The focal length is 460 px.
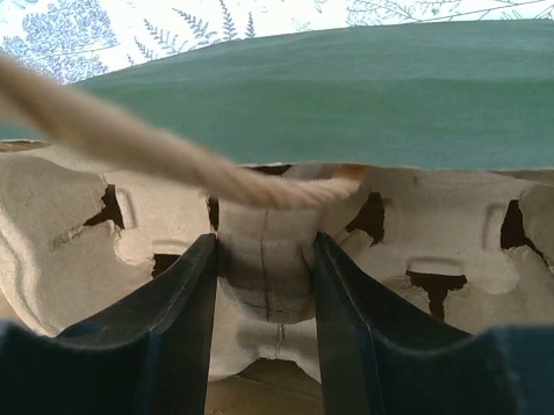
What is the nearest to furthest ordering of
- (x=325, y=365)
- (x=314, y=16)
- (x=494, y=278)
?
(x=325, y=365) → (x=494, y=278) → (x=314, y=16)

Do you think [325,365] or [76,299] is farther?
[76,299]

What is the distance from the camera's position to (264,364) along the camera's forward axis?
17.2 cm

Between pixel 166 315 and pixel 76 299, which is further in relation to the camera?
pixel 76 299

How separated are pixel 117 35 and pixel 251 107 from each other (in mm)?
303

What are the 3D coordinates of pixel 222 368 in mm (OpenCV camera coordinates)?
(-20, 58, 166)

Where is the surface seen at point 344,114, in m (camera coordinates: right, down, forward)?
(0.019, -0.026, 0.127)

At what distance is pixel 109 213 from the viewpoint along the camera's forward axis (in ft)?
0.623

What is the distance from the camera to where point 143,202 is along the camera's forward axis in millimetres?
182

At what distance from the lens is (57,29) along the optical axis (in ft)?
1.330

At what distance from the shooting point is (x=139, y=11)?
1.210ft

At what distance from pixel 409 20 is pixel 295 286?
233 mm

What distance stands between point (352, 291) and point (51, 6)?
1.381 ft

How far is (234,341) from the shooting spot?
0.536ft

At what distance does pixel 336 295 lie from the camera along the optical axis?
10.0 cm

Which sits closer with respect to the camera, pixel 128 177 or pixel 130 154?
pixel 130 154

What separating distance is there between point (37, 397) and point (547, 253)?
14.9 cm

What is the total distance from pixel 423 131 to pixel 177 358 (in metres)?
0.077

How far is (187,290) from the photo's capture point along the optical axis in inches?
3.80

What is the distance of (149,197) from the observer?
0.593 ft

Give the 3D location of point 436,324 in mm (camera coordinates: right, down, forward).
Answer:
(28, 20, 80)

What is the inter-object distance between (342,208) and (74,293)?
114 mm

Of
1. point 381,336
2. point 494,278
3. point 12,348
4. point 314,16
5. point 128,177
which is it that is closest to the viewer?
point 12,348
